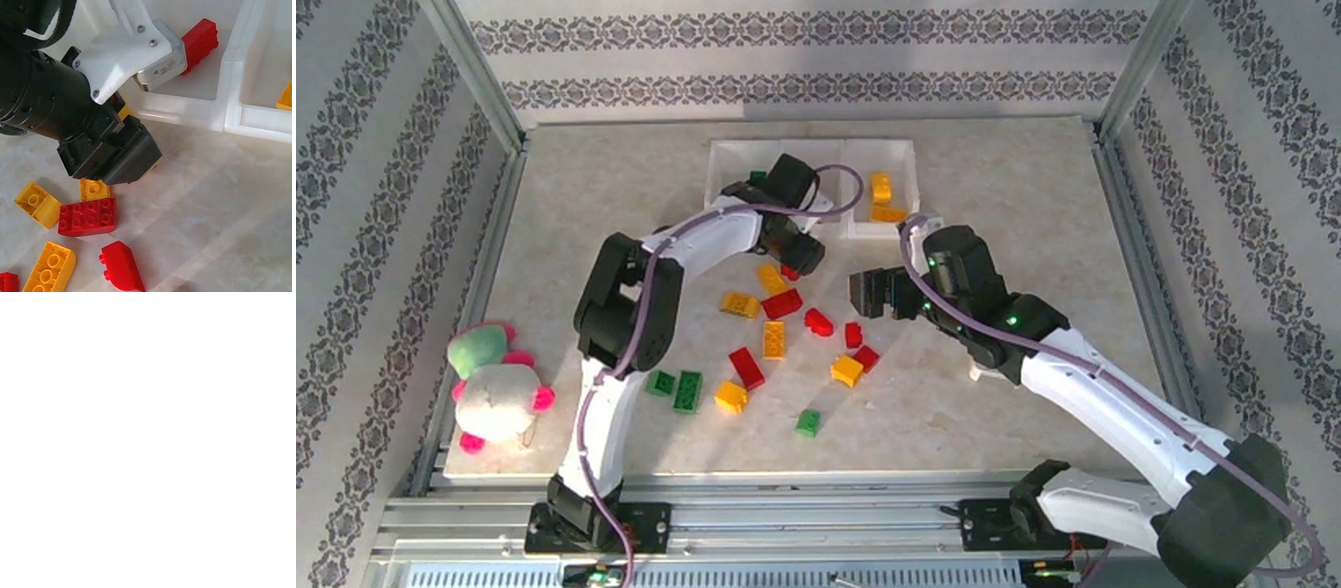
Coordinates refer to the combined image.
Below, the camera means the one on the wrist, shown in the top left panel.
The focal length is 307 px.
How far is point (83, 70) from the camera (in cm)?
23.4
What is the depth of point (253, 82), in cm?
33.4
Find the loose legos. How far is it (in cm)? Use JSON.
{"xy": [88, 216], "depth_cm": 31.0}
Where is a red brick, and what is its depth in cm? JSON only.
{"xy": [202, 35], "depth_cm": 35.6}
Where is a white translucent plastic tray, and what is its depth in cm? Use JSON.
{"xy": [291, 125], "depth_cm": 27.2}
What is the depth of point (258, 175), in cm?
30.4
